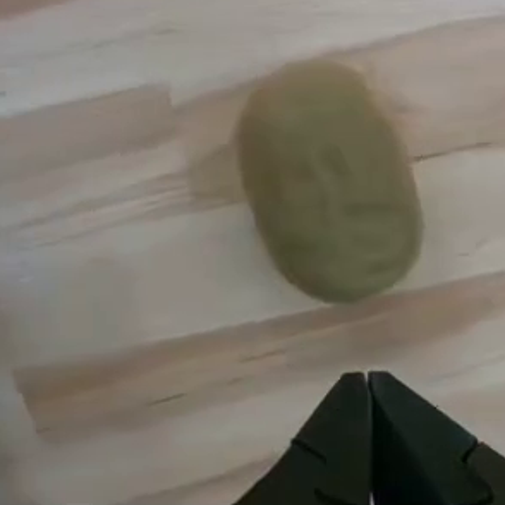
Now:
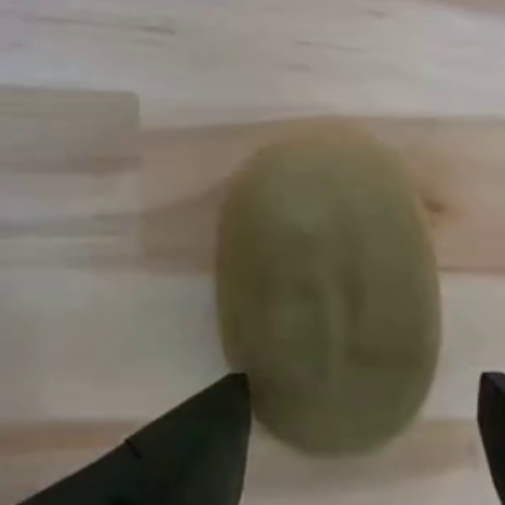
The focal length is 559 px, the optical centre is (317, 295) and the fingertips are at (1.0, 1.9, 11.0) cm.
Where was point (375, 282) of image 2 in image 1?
[353, 155]
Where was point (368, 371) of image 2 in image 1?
[365, 220]
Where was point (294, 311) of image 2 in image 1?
[299, 189]
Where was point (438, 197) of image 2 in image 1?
[401, 102]
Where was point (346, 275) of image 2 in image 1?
[330, 155]
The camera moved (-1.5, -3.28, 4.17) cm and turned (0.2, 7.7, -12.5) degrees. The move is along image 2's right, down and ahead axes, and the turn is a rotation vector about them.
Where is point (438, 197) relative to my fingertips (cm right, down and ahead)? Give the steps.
Same point in image 1: (401, 102)
Lens distortion: small
With the camera's turn undone = (401, 102) rotated by (-0.2, -7.7, 12.5) degrees = (365, 121)
Parallax in y = 121 - 197 = -76 px
Pixels from centre = 121 - 295 = -174 px
Depth = (focal length * move down - pixels from centre * move ahead) / parallax = (559 * (-3.28) - (-174) * 4.17) / (-76) = (-1833.52 - (-725.58)) / (-76) = -1107.94 / (-76) = 14.6 cm
Right of the camera = (x - centre x) * depth / focal length = (438 - 317) * 14.6 / 559 = 3.2 cm
Down from the camera = (y - centre y) * depth / focal length = (197 - 295) * 14.6 / 559 = -2.6 cm
Offset = (right, down, depth) - fingertips = (3.2, -2.6, 14.6) - (1.0, 1.9, 11.0) = (2.2, -4.5, 3.6) cm
If I closed now, would that point be between the fingertips? no
